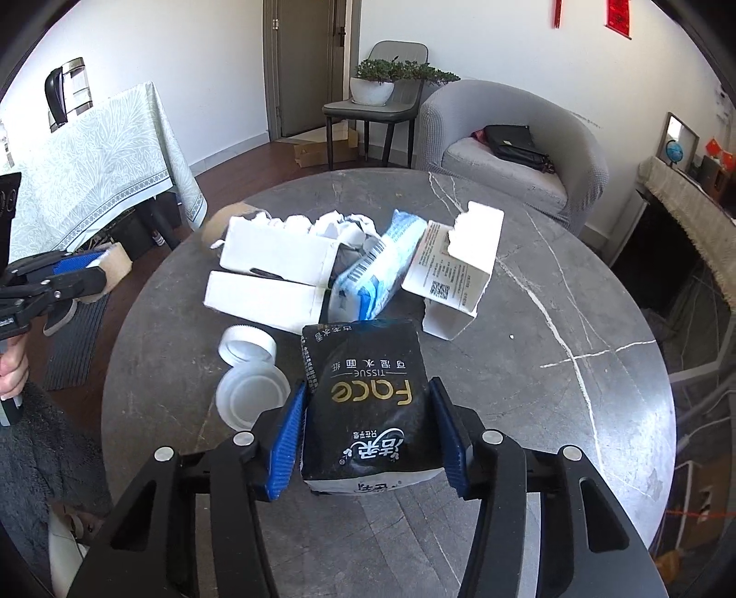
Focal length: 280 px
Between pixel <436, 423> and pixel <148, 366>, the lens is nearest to pixel <436, 423>.
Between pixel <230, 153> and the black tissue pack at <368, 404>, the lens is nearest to the black tissue pack at <368, 404>.
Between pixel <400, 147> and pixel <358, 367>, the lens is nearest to pixel <358, 367>.
